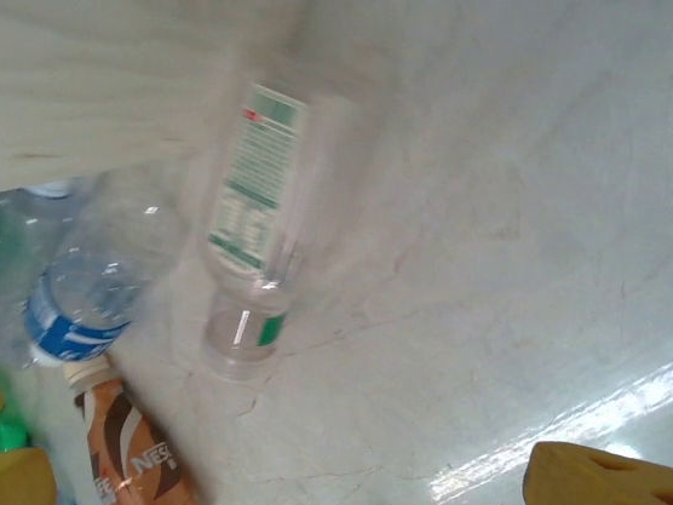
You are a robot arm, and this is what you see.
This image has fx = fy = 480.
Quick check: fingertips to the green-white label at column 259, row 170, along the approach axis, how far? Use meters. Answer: 0.122 m.
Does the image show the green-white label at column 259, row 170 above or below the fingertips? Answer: Above.
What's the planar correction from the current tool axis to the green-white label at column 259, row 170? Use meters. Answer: 0.010 m to the left, 0.033 m up.
